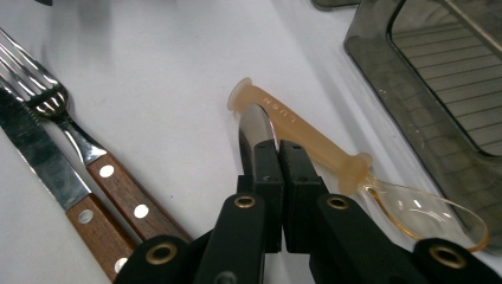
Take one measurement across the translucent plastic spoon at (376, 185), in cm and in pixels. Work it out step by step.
True size ≈ 13.7 cm
Endpoints: (230, 98), (481, 247)
Size in pixels = √((481 - 230)² + (247 - 98)²) = 292 px
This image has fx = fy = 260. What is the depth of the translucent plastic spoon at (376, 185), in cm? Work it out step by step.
Distance = focal length × true size / size in pixels = 260 × 13.7 / 292 = 12.2 cm
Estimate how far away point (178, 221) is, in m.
0.12
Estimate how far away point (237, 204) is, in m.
0.07
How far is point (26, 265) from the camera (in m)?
0.11
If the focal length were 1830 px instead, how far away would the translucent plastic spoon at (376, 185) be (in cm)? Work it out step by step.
Distance = focal length × true size / size in pixels = 1830 × 13.7 / 292 = 85.9 cm
